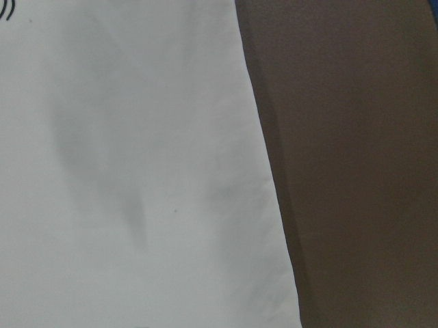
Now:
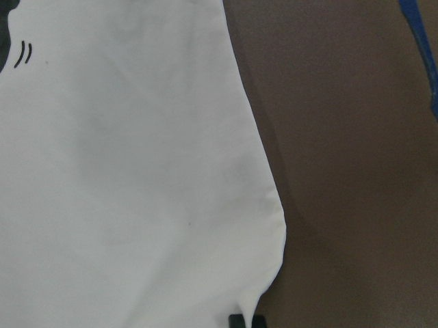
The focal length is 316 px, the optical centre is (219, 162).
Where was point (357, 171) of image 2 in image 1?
[362, 168]
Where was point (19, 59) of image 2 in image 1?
[0, 15]
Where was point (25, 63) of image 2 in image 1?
[7, 20]
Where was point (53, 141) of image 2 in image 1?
[31, 109]
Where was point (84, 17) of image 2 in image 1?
out of view
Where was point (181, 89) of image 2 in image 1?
[178, 62]
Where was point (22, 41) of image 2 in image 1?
out of view
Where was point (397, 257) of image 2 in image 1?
[396, 263]
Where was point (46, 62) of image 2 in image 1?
[30, 20]
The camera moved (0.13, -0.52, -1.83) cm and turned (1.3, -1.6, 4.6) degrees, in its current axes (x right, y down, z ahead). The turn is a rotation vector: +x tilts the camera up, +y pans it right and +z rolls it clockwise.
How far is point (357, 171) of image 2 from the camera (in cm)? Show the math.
In image 1: (362, 168)
Lens distortion: small
Corrected for the turn = (362, 168) rotated by (-1.3, 1.6, -4.6) degrees = (373, 163)
Parallax in x = 373 - 357 = 16 px
Pixels from centre = 373 - 219 = 154 px
Depth = (focal length * move right - pixels from centre * move ahead) / parallax = (316 * 0.13 - 154 * (-1.83)) / 16 = (41.08 - (-281.82)) / 16 = 322.9 / 16 = 20.2 cm
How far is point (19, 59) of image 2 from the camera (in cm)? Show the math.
In image 1: (0, 15)
Lens distortion: small
Corrected for the turn = (0, 15) rotated by (-1.3, 1.6, -4.6) degrees = (4, 43)
Parallax in y = 43 - 59 = -16 px
Pixels from centre = 43 - 162 = -119 px
Depth = (focal length * move down - pixels from centre * move ahead) / parallax = (316 * (-0.52) - (-119) * (-1.83)) / (-16) = (-164.32 - 217.77) / (-16) = -382.09 / (-16) = 23.9 cm
